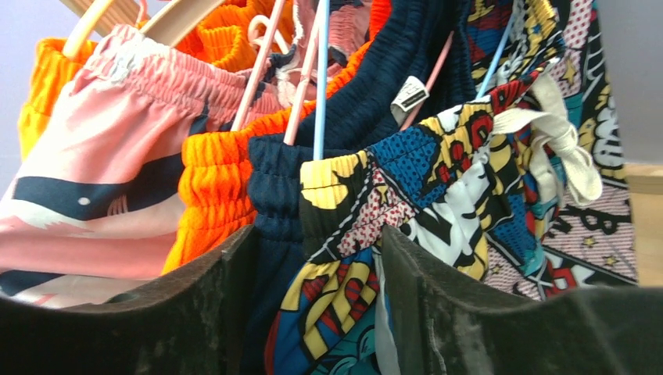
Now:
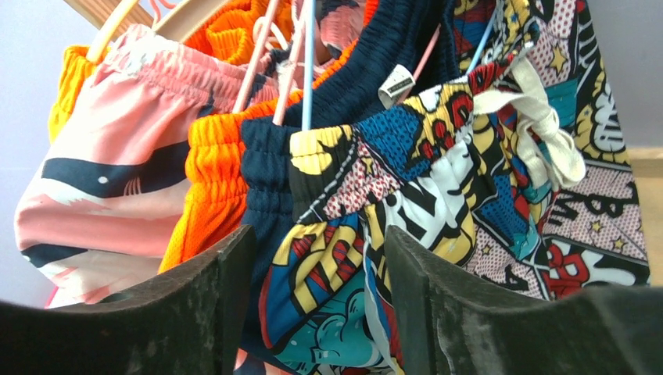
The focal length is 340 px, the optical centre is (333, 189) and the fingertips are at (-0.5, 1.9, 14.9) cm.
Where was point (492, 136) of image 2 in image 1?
[508, 154]
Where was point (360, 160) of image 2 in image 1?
[375, 189]
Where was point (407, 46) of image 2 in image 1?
[420, 55]
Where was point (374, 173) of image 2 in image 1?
[388, 202]
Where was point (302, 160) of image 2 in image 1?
[316, 193]
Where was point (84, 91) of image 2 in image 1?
[62, 100]
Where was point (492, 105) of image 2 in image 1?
[514, 126]
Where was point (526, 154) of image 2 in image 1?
[538, 170]
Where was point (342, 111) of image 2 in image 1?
[355, 126]
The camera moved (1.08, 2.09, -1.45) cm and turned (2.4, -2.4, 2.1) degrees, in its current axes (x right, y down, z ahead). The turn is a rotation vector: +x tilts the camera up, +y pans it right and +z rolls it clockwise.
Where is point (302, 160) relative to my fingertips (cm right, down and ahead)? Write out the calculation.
Match in image 1: (316, 193)
Lens distortion: small
Corrected for the turn = (316, 193) rotated by (-2.4, 2.4, -2.1) degrees = (331, 208)
Parallax in y = 208 − 160 = 48 px
Pixels from centre = 208 − 189 = 19 px
Depth = (focal length × move down − pixels from centre × move ahead) ÷ parallax = (340 × 2.09 − 19 × (-1.45)) ÷ 48 = (710.6 − (-27.55)) ÷ 48 = 738.15 ÷ 48 = 15.4 cm
Right of the camera = (x − centre x) × depth ÷ focal length = (302 − 333) × 15.4 ÷ 340 = -1.4 cm
Down from the camera = (y − centre y) × depth ÷ focal length = (160 − 189) × 15.4 ÷ 340 = -1.3 cm
Offset = (right, down, depth) − fingertips = (-1.4, -1.3, 15.4) − (-0.5, 1.9, 14.9) = (-0.9, -3.2, 0.5) cm
Between the fingers? no
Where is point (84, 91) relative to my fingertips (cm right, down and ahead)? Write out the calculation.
Match in image 1: (62, 100)
Lens distortion: small
Corrected for the turn = (62, 100) rotated by (-2.4, 2.4, -2.1) degrees = (84, 127)
Parallax in y = 127 − 91 = 36 px
Pixels from centre = 127 − 189 = -62 px
Depth = (focal length × move down − pixels from centre × move ahead) ÷ parallax = (340 × 2.09 − (-62) × (-1.45)) ÷ 36 = (710.6 − 89.9) ÷ 36 = 620.7 ÷ 36 = 17.2 cm
Right of the camera ≈ -12.8 cm
Down from the camera ≈ -5.0 cm
Offset = (right, down, depth) − fingertips = (-12.8, -5.0, 17.2) − (-0.5, 1.9, 14.9) = (-12.3, -6.9, 2.3) cm
Between the fingers? no
